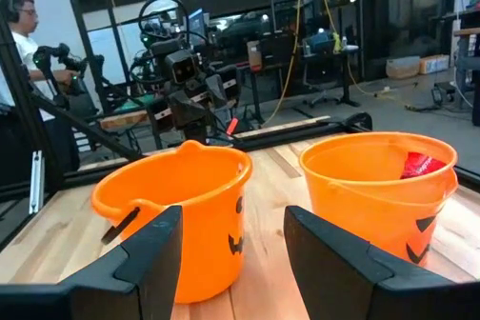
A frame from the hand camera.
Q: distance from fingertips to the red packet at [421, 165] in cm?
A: 32.1
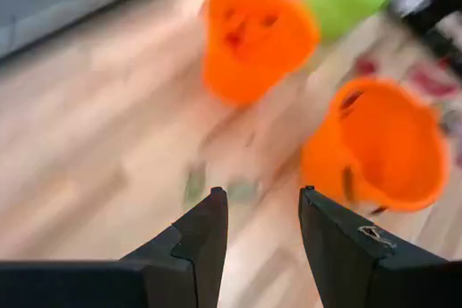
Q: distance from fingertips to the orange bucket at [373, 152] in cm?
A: 37.4
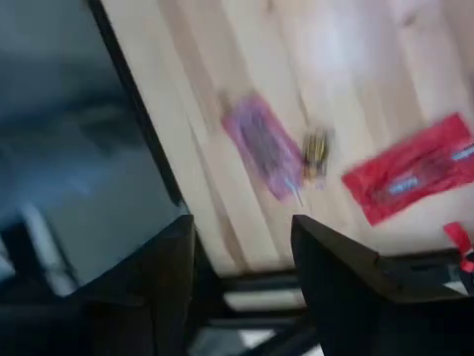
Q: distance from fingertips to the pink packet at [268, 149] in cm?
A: 24.3
